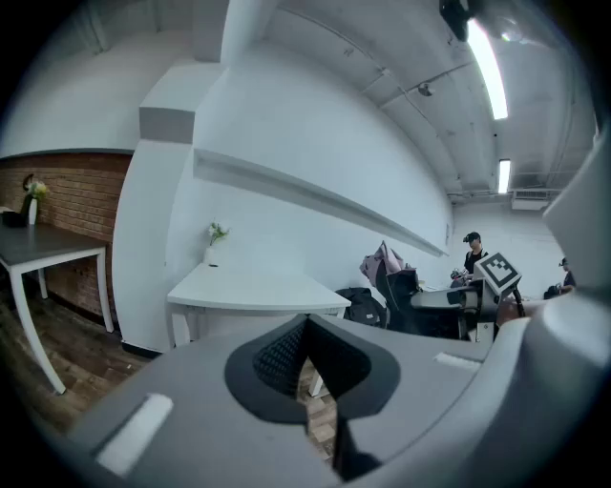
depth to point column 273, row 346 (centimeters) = 6.7
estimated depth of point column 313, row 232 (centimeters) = 122.2
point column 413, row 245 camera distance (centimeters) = 208.3
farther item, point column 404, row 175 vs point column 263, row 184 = point column 404, row 175
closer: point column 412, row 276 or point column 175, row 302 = point column 412, row 276
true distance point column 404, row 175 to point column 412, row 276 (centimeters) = 203.5
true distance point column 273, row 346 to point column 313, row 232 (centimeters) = 116.9
